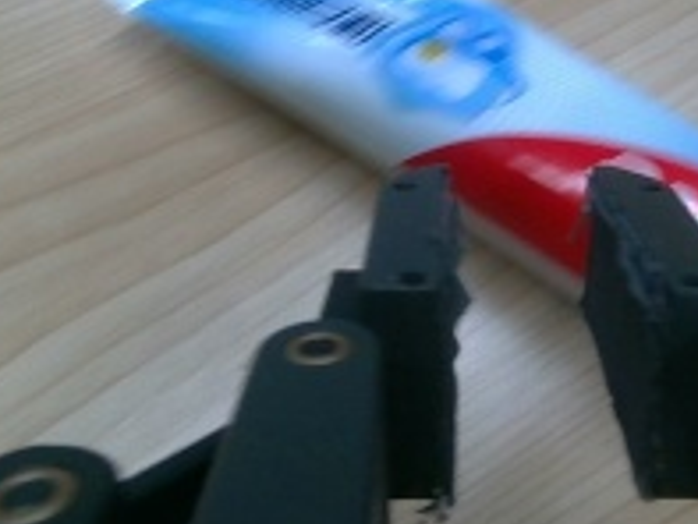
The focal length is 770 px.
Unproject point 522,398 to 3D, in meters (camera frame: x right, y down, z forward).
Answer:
(0.033, 0.026, 0.142)

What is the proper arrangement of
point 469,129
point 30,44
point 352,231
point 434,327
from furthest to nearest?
point 30,44 → point 352,231 → point 469,129 → point 434,327

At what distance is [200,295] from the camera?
0.503 ft

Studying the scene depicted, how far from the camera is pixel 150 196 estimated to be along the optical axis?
0.163m

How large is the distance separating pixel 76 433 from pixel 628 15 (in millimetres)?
154

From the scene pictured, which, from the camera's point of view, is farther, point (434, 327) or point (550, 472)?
point (550, 472)

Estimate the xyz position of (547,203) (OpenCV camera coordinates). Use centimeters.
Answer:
(3.5, -1.0, 13.0)

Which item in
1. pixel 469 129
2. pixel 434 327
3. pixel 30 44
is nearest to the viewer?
pixel 434 327

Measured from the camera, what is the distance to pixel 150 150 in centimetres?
16.8

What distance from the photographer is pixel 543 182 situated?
5.14 inches

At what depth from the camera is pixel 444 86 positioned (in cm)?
14.1

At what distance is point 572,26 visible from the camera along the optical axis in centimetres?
18.1

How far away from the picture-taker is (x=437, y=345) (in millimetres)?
79

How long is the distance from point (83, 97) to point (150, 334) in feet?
0.192

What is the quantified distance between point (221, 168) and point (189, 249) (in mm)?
20

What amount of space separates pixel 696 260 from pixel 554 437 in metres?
0.068

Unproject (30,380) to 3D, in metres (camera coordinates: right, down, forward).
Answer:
(-0.056, 0.021, 0.147)

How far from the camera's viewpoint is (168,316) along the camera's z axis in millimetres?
152

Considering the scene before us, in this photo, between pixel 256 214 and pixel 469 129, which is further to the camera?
pixel 256 214

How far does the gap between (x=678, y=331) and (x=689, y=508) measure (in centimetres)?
7.4

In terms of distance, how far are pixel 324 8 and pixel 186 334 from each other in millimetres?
71

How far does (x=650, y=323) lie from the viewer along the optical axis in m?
0.078

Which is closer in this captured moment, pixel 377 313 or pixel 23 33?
pixel 377 313
